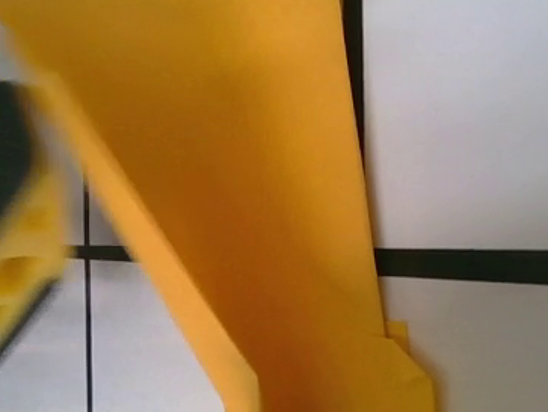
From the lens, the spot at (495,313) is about 73 mm away.
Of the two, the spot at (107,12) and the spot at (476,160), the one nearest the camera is the spot at (476,160).
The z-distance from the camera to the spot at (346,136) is 89 mm.
